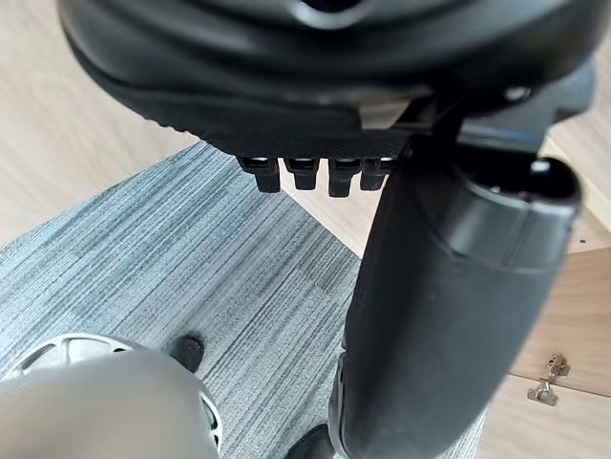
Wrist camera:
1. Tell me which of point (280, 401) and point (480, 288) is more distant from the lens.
point (280, 401)
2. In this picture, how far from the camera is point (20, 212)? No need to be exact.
416 mm
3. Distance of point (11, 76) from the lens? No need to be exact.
257 mm
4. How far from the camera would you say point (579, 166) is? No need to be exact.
250 mm
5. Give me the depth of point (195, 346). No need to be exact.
537 mm
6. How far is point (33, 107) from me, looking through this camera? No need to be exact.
300 mm
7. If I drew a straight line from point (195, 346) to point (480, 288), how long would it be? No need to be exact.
581 mm
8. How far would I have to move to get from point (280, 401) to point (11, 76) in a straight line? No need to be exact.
607 mm
